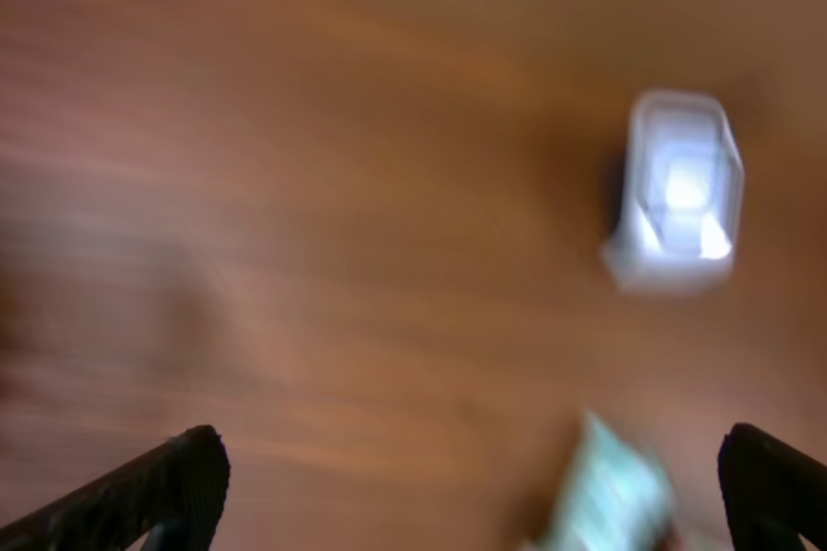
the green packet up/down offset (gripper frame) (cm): 26.5 down
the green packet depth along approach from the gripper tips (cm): 19.4
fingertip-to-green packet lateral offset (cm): 10.7 to the right
